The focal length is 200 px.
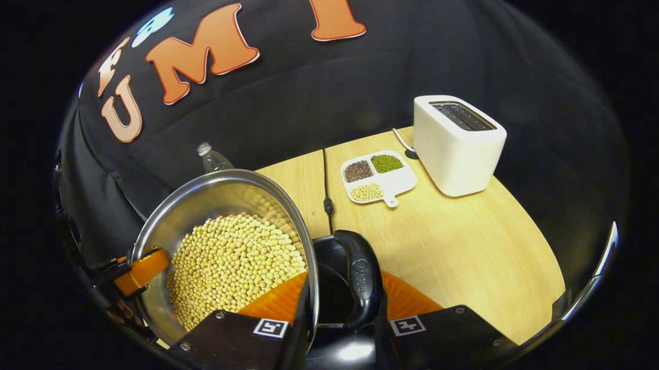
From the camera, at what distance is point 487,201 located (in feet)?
0.936

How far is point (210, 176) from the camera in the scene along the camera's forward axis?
0.656 ft

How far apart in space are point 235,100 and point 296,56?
0.729 ft

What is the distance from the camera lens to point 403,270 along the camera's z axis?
25.3cm

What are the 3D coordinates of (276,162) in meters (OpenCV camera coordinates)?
(-0.185, -0.089, 0.643)

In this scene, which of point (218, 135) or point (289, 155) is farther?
point (289, 155)

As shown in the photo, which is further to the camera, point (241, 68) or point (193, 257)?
point (241, 68)

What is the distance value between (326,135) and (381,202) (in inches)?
13.32

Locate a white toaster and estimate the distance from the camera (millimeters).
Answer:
(458, 144), 239 millimeters

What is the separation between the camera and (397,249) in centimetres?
28.4

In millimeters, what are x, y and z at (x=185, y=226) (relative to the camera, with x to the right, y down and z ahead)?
(-212, 68, 218)

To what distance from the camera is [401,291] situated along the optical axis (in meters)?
0.094

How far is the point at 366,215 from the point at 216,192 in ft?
0.857

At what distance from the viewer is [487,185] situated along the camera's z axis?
290 mm

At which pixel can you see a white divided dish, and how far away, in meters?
(378, 176), 0.403 meters

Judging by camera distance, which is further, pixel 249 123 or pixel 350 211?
pixel 249 123

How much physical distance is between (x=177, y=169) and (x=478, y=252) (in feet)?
2.946

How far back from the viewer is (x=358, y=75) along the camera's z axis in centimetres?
45.7

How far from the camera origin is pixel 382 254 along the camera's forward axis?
288 mm

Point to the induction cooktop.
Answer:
(341, 351)
